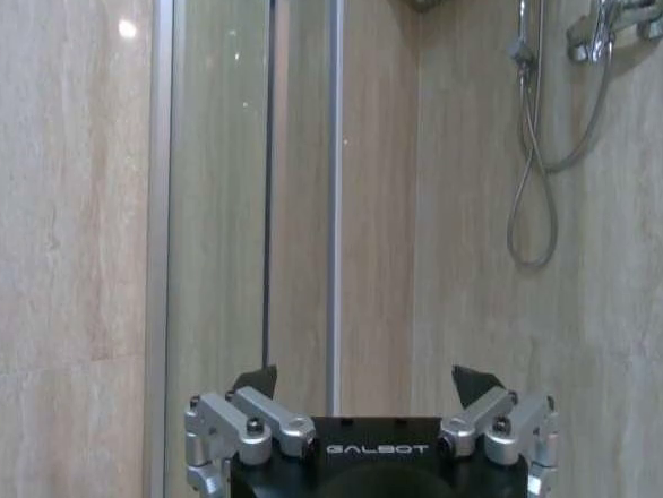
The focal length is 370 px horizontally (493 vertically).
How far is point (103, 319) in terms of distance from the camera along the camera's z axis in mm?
696

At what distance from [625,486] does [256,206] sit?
1.001 m

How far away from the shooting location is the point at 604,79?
2.915 ft

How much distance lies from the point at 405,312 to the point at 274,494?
3.922 feet

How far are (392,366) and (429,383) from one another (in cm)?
13.3

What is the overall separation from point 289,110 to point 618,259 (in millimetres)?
857

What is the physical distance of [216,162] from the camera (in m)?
0.816

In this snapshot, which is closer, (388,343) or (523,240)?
(523,240)

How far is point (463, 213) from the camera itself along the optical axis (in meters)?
1.161

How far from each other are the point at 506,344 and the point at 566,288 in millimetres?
201

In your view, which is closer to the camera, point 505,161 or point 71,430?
point 71,430

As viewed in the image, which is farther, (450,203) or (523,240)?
(450,203)

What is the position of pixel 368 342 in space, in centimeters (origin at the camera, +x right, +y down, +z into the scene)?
(11.7, 21.8, 114.1)

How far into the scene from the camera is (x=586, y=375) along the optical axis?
0.890 meters

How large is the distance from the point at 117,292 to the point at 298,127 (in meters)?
0.514

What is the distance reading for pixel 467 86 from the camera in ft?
3.823

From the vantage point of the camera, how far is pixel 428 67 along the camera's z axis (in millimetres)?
1281

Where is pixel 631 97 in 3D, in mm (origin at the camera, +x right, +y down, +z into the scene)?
(720, -271, 846)

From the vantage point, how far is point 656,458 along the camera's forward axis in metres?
0.786

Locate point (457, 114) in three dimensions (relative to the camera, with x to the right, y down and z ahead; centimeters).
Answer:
(41.6, -33.0, 118.9)

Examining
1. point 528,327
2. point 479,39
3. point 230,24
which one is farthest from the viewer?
point 479,39

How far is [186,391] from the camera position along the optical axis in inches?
29.19

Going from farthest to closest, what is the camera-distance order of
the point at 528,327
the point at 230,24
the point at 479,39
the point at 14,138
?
the point at 479,39 > the point at 528,327 > the point at 230,24 > the point at 14,138
